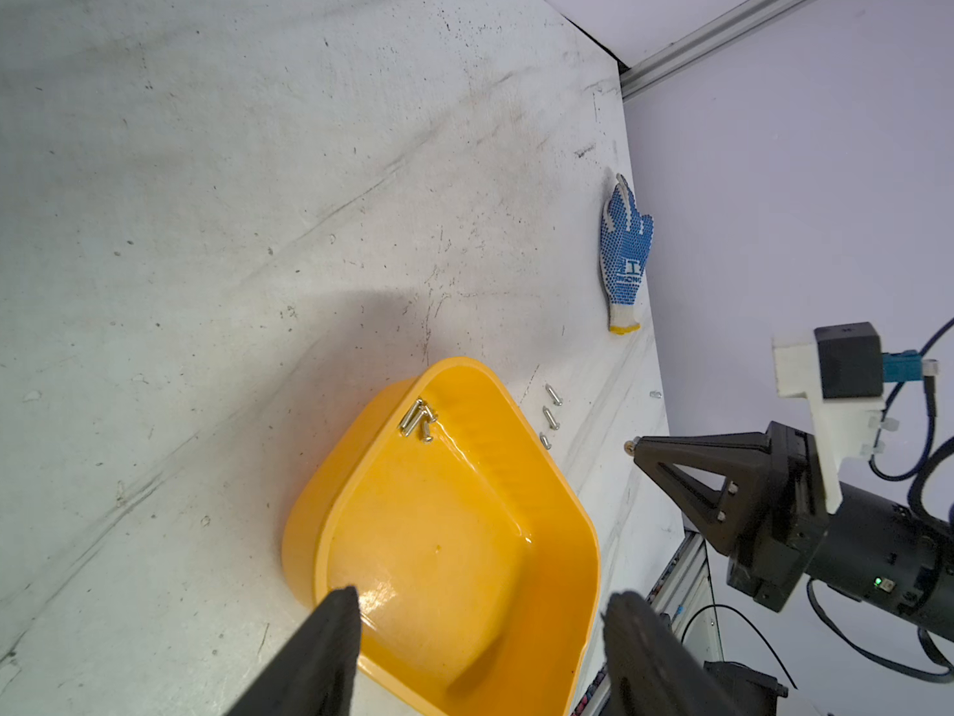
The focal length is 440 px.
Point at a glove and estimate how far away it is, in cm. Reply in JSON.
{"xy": [623, 226], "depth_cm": 55.5}
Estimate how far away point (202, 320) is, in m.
0.218
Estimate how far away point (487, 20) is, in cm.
41.8
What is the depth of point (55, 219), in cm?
18.0
